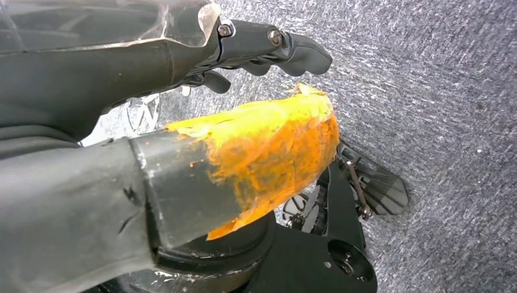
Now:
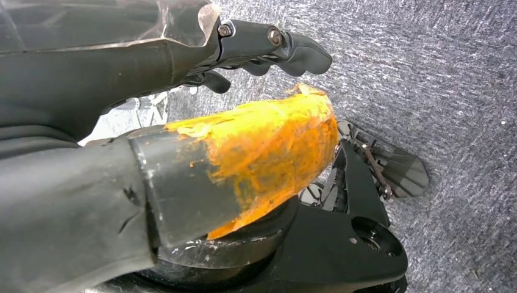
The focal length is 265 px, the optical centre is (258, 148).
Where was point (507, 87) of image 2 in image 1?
[484, 118]
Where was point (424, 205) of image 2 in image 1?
[402, 223]
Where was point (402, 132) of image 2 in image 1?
[386, 152]
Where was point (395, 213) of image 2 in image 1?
[375, 229]
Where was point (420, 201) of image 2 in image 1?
[399, 219]
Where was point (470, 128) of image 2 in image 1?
[449, 153]
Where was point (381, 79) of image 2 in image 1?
[369, 98]
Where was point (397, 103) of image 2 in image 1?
[383, 123]
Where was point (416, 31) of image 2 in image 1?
[405, 56]
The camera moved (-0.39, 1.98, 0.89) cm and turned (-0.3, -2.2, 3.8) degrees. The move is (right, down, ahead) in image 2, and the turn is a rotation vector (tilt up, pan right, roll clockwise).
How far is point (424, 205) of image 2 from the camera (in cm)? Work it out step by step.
In image 1: (402, 223)
Lens distortion: small
Without the rotation = (402, 223) rotated by (0.3, 2.2, -3.8) degrees = (420, 213)
Disparity in y = 213 - 205 = 8 px, too small to triangulate
Depth by eye ≈ 55.5 cm
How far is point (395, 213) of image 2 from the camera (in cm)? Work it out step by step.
In image 1: (375, 229)
Lens distortion: small
Without the rotation = (375, 229) rotated by (0.3, 2.2, -3.8) degrees = (392, 221)
Disparity in y = 221 - 213 = 8 px, too small to triangulate
Depth by eye ≈ 59.3 cm
